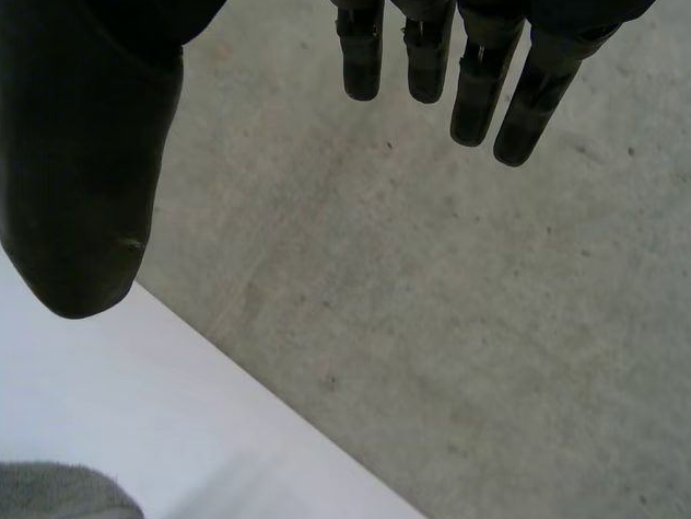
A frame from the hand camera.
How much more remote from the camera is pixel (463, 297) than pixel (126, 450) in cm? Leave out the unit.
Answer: 24.5
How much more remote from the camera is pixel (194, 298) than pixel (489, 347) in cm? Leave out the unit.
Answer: 9.8
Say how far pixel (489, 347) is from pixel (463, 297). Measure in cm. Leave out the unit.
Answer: 8.1
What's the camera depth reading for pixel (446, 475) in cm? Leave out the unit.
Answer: 63.7
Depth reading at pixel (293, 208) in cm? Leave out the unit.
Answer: 69.4
